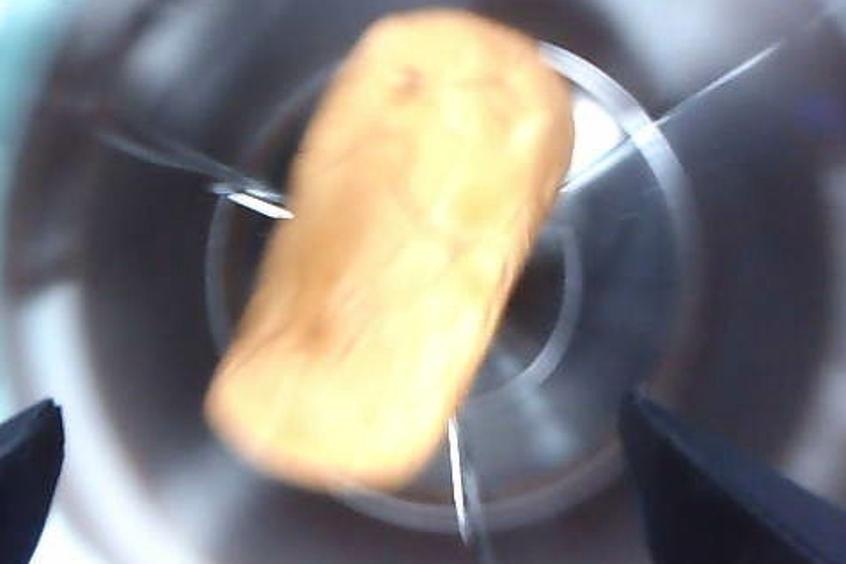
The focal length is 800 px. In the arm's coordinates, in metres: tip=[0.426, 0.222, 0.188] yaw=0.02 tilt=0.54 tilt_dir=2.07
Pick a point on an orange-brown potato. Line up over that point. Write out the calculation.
Orange-brown potato: at (389, 321)
Spot straight below the gripper: (361, 415)
Offset right in the picture ≈ 0.004 m
Offset up in the picture ≈ 0.016 m
Picture right, in the arm's axes = (cos(yaw), sin(yaw)) = (cos(0.02), sin(0.02)) = (1.000, 0.020)
Picture up, in the arm's axes = (-sin(yaw), cos(yaw)) = (-0.020, 1.000)
Move = offset right × picture right + offset up × picture up = 0.004 × (1.000, 0.020) + 0.016 × (-0.020, 1.000) = (0.004, 0.016) m
Goal = tip + move = (0.426, 0.222) + (0.004, 0.016) = (0.430, 0.238) m
Length of the move = √(0.004² + 0.016²) = 0.016 m
Lined up already (within 0.02 m)? 0.016 < 0.02, so yes
